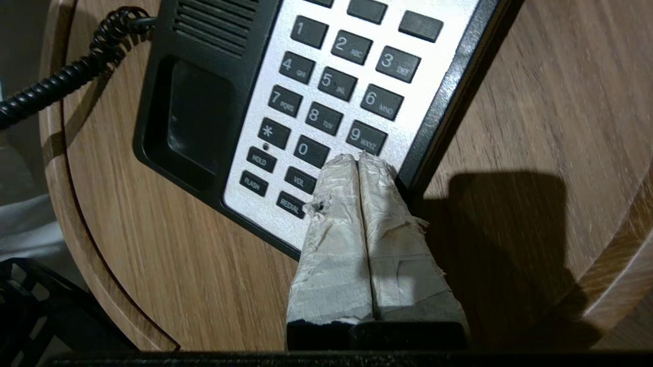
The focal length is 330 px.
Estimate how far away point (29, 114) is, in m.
0.236
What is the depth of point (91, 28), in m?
0.234
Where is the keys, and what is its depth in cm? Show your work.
Pixel: (326, 84)
Opposite edges: (320, 77), (353, 90)
Size in pixels = √((353 − 320)² + (90 − 77)²) = 35 px
Physical size ≈ 1.5 cm
Distance from the camera = focal length × physical size ÷ size in pixels = 330 × 1.5 ÷ 35 = 14.1 cm
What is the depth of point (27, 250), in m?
0.473
